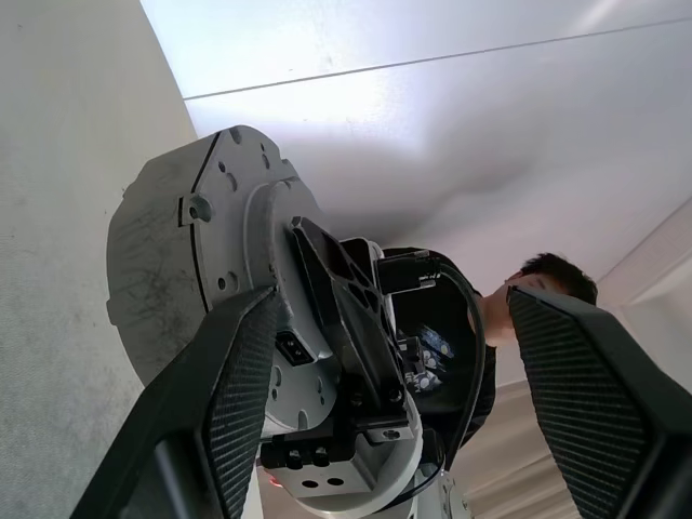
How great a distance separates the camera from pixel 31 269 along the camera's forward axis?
0.198 m

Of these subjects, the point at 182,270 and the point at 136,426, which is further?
the point at 182,270

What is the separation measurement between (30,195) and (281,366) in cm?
18.1

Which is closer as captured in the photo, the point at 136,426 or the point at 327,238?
the point at 136,426

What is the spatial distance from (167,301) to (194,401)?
0.036 metres

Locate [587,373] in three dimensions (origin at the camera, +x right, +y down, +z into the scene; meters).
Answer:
(0.041, 0.019, 0.072)

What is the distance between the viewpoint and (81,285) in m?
0.239

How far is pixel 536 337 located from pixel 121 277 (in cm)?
9.2

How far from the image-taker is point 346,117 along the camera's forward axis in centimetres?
78.5

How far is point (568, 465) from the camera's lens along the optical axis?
0.080m

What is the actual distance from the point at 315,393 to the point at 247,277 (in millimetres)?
48

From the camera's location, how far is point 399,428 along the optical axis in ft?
0.478

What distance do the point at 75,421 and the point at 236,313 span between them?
0.591ft

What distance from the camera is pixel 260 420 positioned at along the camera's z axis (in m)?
0.086

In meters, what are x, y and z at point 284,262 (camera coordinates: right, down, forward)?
(-0.016, 0.000, 0.114)

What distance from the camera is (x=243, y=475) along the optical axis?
0.243 feet

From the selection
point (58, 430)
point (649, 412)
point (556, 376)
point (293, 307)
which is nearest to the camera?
point (649, 412)

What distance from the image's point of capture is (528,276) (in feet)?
2.791

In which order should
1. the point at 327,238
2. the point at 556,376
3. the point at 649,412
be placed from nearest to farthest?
1. the point at 649,412
2. the point at 556,376
3. the point at 327,238

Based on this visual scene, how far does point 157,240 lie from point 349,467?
0.329 feet

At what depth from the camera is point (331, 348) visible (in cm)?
13.3

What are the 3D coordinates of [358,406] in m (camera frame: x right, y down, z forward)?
(0.004, 0.048, 0.143)

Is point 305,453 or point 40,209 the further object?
point 40,209
